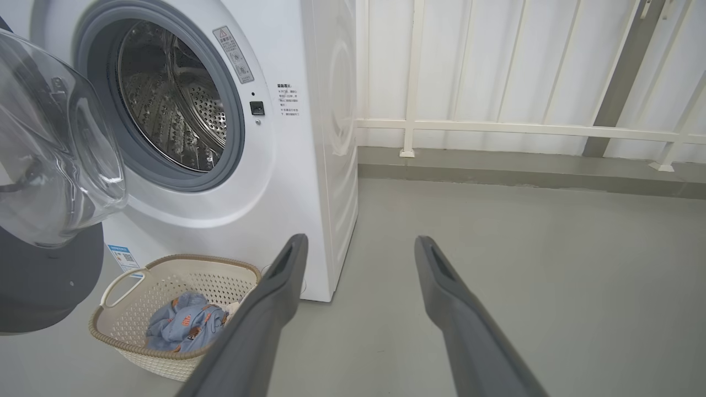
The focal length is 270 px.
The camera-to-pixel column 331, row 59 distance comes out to 47.1 centimetres.
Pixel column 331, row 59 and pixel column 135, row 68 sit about 36.3 centimetres from each other.
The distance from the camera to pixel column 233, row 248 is 56.4 centimetres.
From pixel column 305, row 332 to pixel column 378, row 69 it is 99.7 centimetres.
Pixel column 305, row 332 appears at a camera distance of 55.8 centimetres.
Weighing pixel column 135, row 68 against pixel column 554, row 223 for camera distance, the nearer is pixel column 135, row 68.
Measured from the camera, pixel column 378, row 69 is 111.1 centimetres away.
